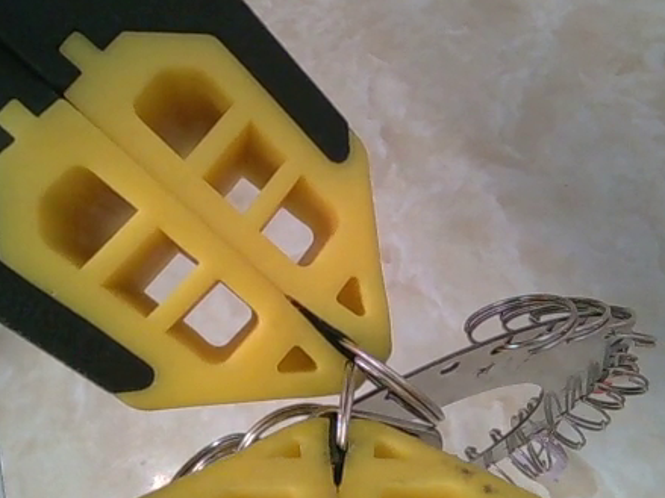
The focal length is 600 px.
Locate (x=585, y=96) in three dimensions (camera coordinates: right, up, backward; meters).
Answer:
(0.168, 0.102, -0.389)

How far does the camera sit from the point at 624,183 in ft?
1.160

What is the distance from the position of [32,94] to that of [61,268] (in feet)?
0.073

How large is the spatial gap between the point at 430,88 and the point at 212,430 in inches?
10.58

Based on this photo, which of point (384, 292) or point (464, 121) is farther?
point (464, 121)

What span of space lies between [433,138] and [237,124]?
0.329 m

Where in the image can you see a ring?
(344, 391)

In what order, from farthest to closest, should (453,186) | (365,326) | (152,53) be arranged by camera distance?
(453,186) > (365,326) > (152,53)

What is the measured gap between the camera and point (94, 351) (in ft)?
0.267

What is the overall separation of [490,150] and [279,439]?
334mm

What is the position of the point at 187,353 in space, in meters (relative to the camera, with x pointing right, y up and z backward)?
(-0.021, -0.015, -0.086)

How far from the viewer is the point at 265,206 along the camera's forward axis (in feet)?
0.289

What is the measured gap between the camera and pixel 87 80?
2.94 inches

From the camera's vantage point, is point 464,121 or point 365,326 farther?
point 464,121

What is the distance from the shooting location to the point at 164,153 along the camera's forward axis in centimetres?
8.0

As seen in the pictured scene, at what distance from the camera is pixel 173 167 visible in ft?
0.265

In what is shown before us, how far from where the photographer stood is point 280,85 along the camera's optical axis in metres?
0.087

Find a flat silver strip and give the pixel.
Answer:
[496,367]

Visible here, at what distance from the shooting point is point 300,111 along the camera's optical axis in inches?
3.50
